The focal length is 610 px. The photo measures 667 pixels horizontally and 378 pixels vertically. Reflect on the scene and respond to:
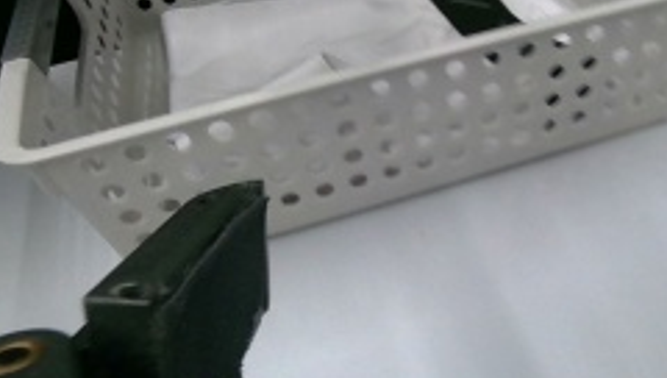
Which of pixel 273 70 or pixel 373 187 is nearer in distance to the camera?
pixel 373 187

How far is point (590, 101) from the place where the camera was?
25.6 centimetres

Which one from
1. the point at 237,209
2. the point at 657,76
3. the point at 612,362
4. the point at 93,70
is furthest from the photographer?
the point at 93,70

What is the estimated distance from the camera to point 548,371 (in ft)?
0.702

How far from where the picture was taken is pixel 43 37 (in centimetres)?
27.0

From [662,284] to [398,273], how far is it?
107 millimetres

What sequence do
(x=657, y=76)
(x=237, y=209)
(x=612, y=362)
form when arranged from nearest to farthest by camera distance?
1. (x=237, y=209)
2. (x=612, y=362)
3. (x=657, y=76)

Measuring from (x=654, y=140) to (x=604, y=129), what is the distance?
0.091 ft

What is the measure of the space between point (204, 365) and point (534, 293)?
0.611 ft

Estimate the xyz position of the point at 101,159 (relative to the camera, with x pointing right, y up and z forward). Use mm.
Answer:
(-79, 10, 223)

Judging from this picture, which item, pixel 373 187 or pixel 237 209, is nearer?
pixel 237 209

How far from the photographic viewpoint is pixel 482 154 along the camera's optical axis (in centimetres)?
26.6

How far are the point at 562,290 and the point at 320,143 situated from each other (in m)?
0.113

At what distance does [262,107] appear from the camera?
0.711 feet

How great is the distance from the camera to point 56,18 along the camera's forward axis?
295 mm

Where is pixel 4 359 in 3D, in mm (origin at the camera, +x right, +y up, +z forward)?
(-33, -17, 66)

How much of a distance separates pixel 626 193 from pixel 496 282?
7.7 centimetres

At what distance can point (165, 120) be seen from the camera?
21.6 centimetres

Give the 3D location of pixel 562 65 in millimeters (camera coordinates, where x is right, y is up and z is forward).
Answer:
(94, 51, 235)

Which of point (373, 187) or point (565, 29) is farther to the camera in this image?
point (373, 187)

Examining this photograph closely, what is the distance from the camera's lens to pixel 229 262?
0.086 m

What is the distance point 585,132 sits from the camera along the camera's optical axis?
27.2cm

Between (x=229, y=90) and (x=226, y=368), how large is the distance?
27.2 cm
